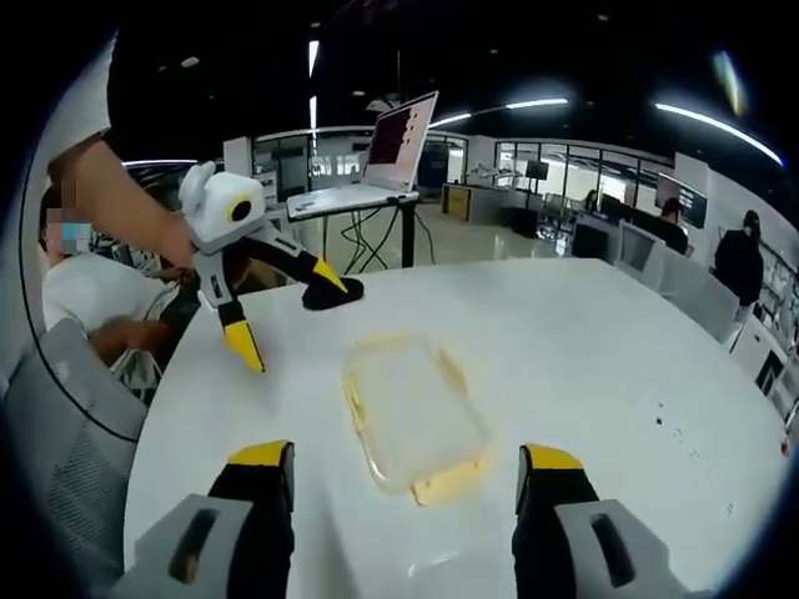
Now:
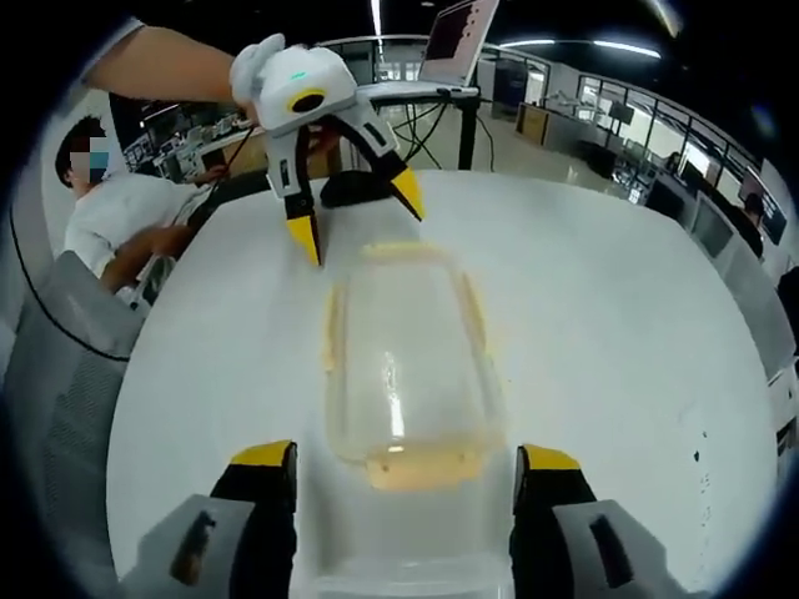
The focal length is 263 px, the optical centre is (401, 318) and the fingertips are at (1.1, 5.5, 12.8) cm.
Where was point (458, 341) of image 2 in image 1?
[447, 394]
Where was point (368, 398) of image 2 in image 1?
[394, 443]
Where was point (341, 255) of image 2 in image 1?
[336, 348]
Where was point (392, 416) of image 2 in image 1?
[415, 451]
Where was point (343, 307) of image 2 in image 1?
[358, 385]
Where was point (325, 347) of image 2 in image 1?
[353, 415]
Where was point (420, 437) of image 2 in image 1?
[441, 459]
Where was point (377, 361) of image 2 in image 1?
[392, 418]
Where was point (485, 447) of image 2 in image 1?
[489, 454]
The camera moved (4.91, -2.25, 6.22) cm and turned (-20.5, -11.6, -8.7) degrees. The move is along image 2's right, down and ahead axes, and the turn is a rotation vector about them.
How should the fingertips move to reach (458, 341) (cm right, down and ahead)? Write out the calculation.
In image 1: (447, 394)
Lens distortion: small
With the camera's turn undone = (447, 394) rotated by (20.5, 11.6, 8.7) degrees = (496, 310)
Shift in x = 496 - 458 = 38 px
Pixels from centre = 496 - 401 = 95 px
Depth = (focal length * move right - pixels from centre * move ahead) / shift = (263 * 4.91 - 95 * 6.22) / 38 = (1291.33 - 590.9) / 38 = 700.43 / 38 = 18.4 cm
Right of the camera = (x - centre x) * depth / focal length = (458 - 401) * 18.4 / 263 = 4.0 cm
Down from the camera = (y - centre y) * depth / focal length = (341 - 318) * 18.4 / 263 = 1.6 cm
Offset = (right, down, depth) - fingertips = (4.0, 1.6, 18.4) - (1.1, 5.5, 12.8) = (2.9, -3.9, 5.6) cm
Would the fingertips close on that exact spot? no
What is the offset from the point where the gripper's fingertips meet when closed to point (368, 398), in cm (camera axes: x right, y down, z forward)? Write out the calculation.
In image 1: (394, 443)
Lens distortion: small
With the camera's turn undone = (394, 443) rotated by (20.5, 11.6, 8.7) degrees = (436, 343)
Shift in x = 436 - 368 = 68 px
Pixels from centre = 436 - 401 = 35 px
Depth = (focal length * move right - pixels from centre * move ahead) / shift = (263 * 4.91 - 35 * 6.22) / 68 = (1291.33 - 217.7) / 68 = 1073.63 / 68 = 15.8 cm
Right of the camera ~ -2.0 cm
Down from the camera ~ 5.0 cm
Offset = (right, down, depth) - fingertips = (-2.0, 5.0, 15.8) - (1.1, 5.5, 12.8) = (-3.1, -0.5, 3.0) cm
Would the fingertips close on that exact spot? no
